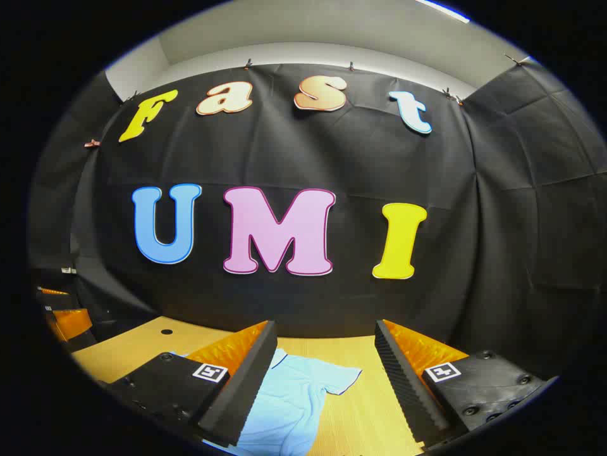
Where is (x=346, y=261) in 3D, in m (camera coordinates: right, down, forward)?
(0.136, 0.121, 0.631)

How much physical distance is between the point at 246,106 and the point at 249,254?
598mm

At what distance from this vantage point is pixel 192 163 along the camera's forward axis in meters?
0.603

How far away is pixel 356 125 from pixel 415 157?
249mm

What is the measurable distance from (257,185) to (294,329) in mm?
590

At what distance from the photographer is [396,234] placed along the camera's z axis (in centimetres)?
62.3

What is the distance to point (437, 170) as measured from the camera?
0.611 m

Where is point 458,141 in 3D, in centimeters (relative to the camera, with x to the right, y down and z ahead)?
(64.9, -43.6, 60.7)

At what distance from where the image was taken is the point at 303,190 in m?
0.613

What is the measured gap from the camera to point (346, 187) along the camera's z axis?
616 mm

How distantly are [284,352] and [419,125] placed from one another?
107.7 cm

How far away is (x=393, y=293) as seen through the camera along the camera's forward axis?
0.643 meters

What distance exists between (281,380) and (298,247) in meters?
0.456

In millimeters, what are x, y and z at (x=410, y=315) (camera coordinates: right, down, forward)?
(417, 394, 654)

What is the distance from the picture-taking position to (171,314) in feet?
2.206

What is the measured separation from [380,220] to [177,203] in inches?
26.93

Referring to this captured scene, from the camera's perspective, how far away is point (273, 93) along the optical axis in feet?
1.972

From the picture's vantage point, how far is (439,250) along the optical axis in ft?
2.047
